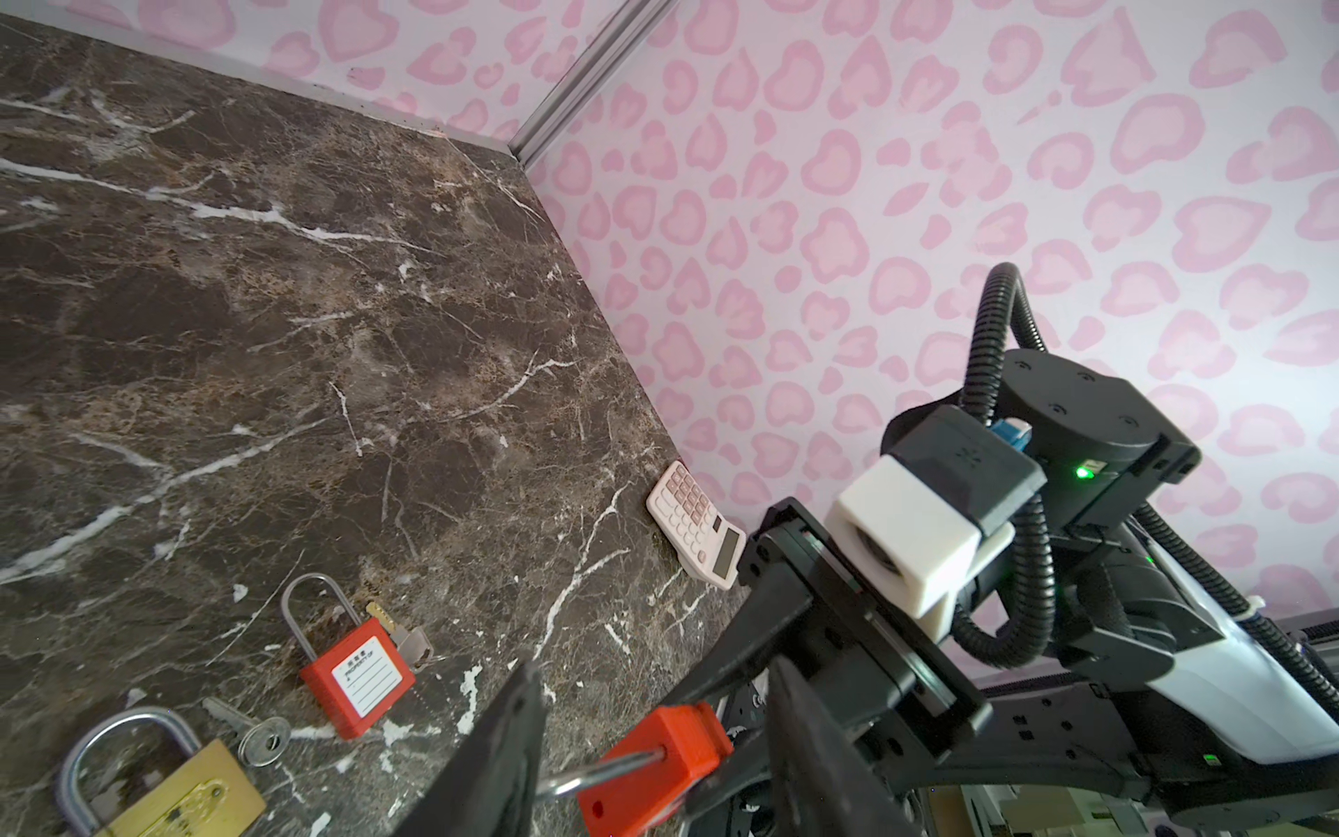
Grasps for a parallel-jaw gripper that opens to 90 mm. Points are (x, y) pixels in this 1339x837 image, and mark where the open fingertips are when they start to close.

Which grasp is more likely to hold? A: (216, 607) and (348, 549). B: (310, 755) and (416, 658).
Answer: B

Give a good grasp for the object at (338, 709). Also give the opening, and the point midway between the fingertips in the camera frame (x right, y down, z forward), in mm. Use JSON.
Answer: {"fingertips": [[278, 691], [380, 612]], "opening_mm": 61, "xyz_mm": [-184, 125, 271]}

